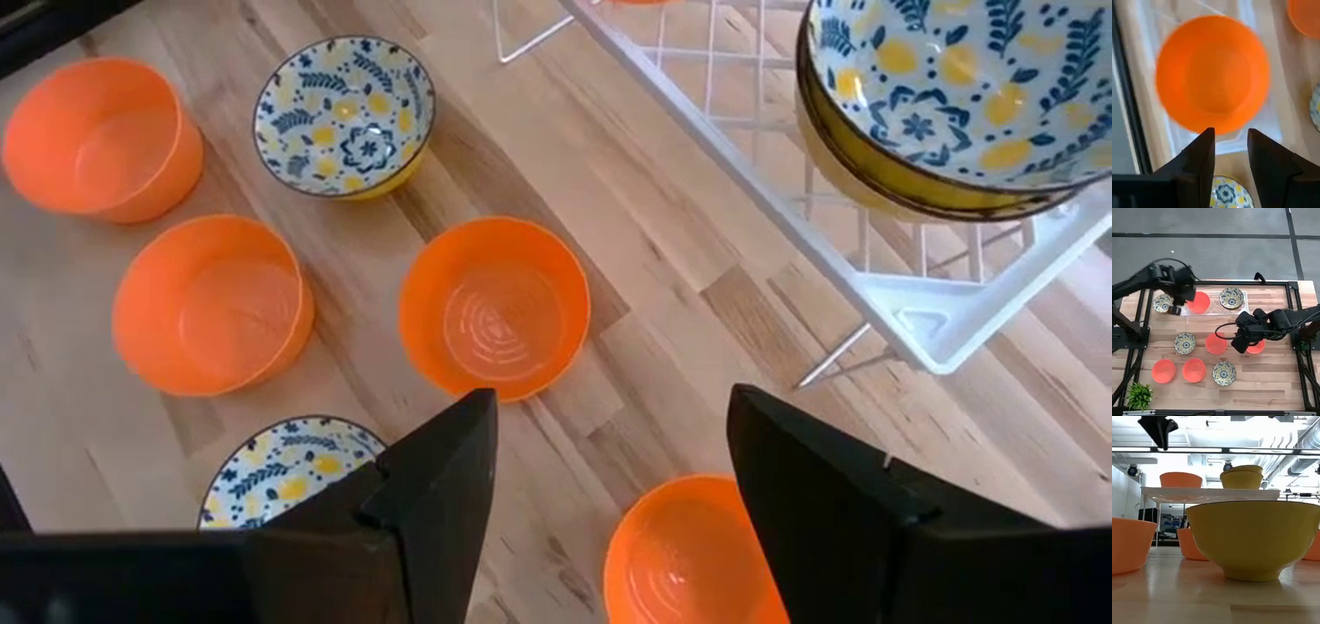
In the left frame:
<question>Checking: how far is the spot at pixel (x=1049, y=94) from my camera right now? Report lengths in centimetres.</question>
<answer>22.0cm</answer>
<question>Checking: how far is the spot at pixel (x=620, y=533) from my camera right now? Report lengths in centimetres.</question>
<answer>33.0cm</answer>
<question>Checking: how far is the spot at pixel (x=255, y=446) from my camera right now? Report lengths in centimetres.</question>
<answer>33.0cm</answer>
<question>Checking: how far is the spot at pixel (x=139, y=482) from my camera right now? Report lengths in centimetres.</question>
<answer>37.8cm</answer>
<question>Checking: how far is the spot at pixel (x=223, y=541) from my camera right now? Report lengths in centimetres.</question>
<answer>3.5cm</answer>
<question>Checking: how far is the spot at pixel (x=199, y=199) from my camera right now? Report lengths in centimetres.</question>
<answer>42.5cm</answer>
